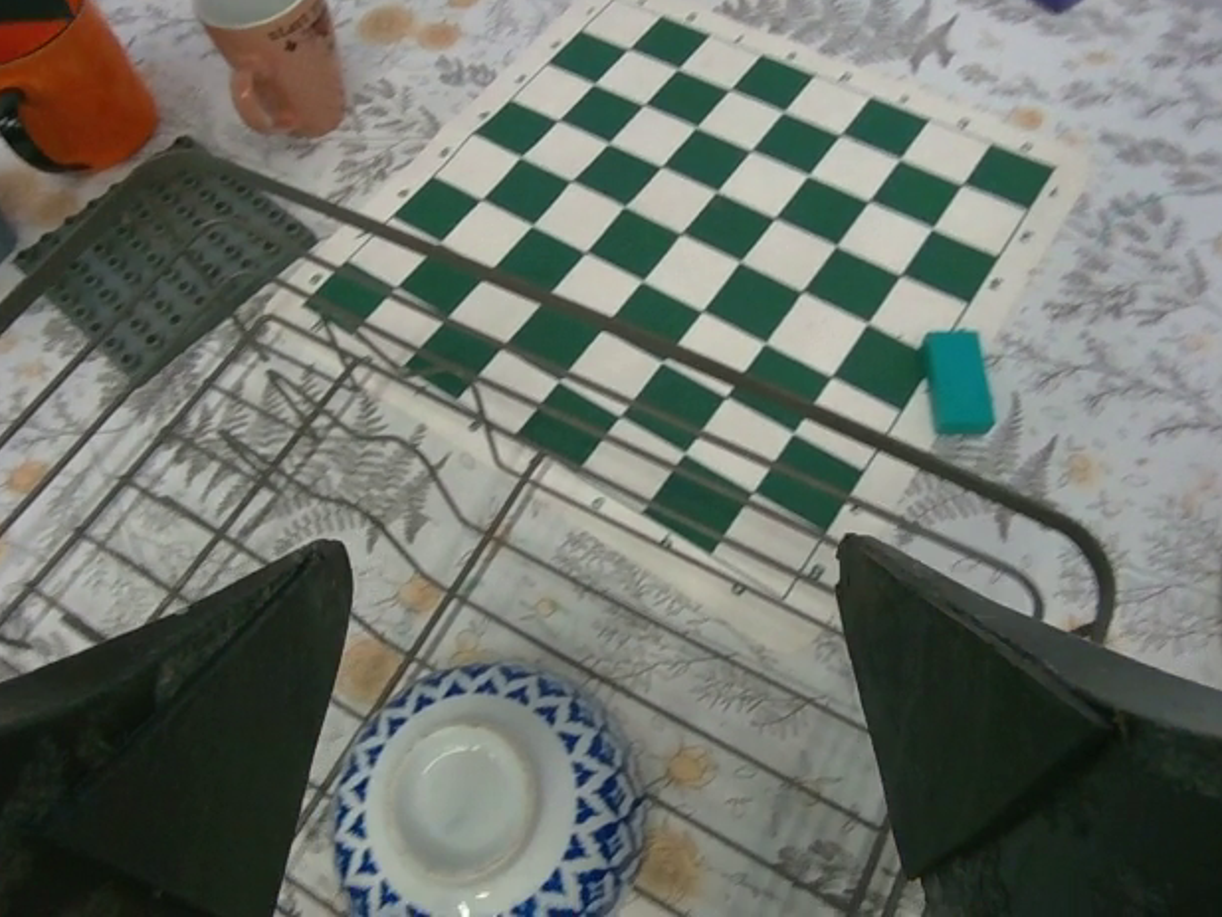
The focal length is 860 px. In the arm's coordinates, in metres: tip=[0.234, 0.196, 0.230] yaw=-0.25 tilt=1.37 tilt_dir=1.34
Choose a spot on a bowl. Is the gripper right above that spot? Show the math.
Bowl: at (486, 799)
Where the gripper would land: (651, 757)
Error right in the image ≈ -0.049 m
Error up in the image ≈ -0.024 m
Image right, in the arm's axes = (cos(yaw), sin(yaw)) = (cos(-0.25), sin(-0.25)) = (0.969, -0.247)
Image up, in the arm's axes = (-sin(yaw), cos(yaw)) = (0.247, 0.969)
Move = error right × image right + error up × image up = -0.049 × (0.969, -0.247) + (-0.024) × (0.247, 0.969) = (-0.053, -0.011) m
Target = tip + move = (0.234, 0.196) + (-0.053, -0.011) = (0.181, 0.185) m
Distance to move = √((-0.053)² + (-0.011)²) = 0.054 m
Lined up (within 0.02 m)? 0.054 ≥ 0.02, so no
